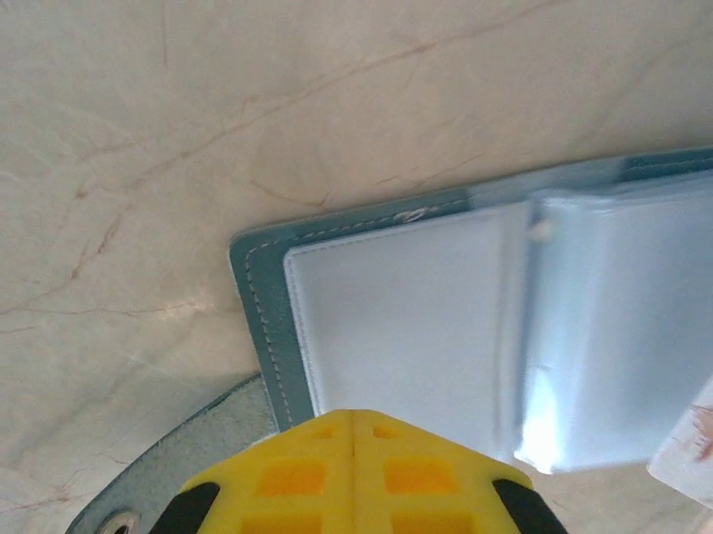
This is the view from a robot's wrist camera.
From the lens, the spot at pixel (293, 124) is about 9.2 centimetres away.
From the lens, the spot at pixel (191, 79) is about 8.4 centimetres away.
From the lens, the spot at pixel (544, 204) is about 10.5 centimetres away.
From the lens, the spot at pixel (236, 35) is about 8.3 centimetres away.
From the lens, the spot at pixel (647, 249) is about 10.5 centimetres away.
From the lens, the spot at pixel (257, 92) is about 8.8 centimetres away.
The z-distance from the camera to the spot at pixel (156, 126) is 8.6 centimetres.
